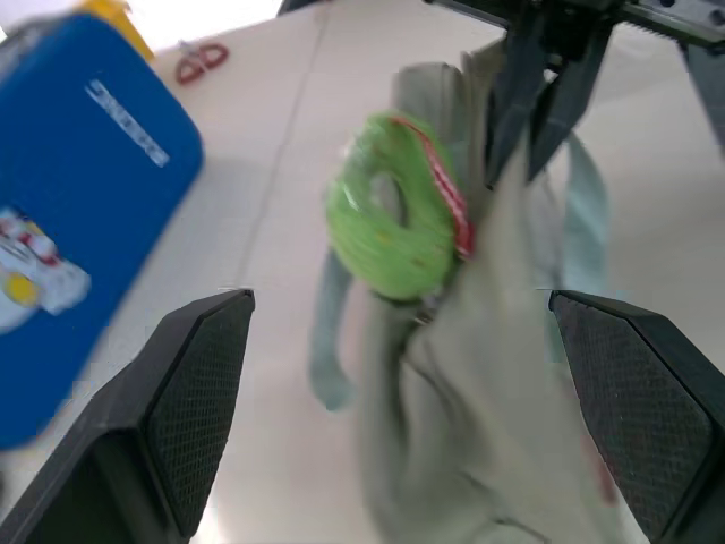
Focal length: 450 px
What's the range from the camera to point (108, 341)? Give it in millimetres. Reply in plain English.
I'd say 416 mm.
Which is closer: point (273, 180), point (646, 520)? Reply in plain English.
It's point (646, 520).
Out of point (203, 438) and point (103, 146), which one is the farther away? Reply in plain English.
Point (103, 146) is more distant.
